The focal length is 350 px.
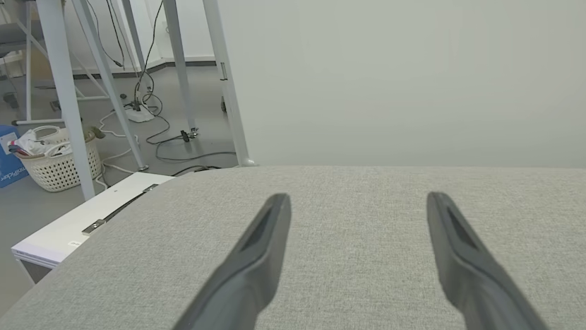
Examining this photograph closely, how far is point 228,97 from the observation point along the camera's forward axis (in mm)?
748

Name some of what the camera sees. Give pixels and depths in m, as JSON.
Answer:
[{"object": "basket", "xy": [58, 164], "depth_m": 1.350}]

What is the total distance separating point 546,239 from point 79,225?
2.857 ft

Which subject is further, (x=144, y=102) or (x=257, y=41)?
(x=144, y=102)

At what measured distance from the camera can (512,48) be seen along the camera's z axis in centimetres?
53.1

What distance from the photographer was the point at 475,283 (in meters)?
0.07

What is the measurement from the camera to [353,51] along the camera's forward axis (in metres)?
0.62

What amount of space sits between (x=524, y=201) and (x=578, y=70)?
34.7 cm

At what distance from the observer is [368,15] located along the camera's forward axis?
0.59m

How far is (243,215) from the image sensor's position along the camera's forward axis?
1.286ft

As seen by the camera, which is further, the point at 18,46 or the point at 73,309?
the point at 18,46

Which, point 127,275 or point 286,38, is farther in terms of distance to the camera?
point 286,38

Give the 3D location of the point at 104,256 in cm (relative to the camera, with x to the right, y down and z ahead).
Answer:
(-19.3, 9.4, 37.9)

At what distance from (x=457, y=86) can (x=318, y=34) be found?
26.7 cm

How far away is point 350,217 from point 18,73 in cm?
293.4

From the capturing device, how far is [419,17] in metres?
0.56

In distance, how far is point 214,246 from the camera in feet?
1.15

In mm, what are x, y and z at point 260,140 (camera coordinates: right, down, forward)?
(-67, -54, 782)
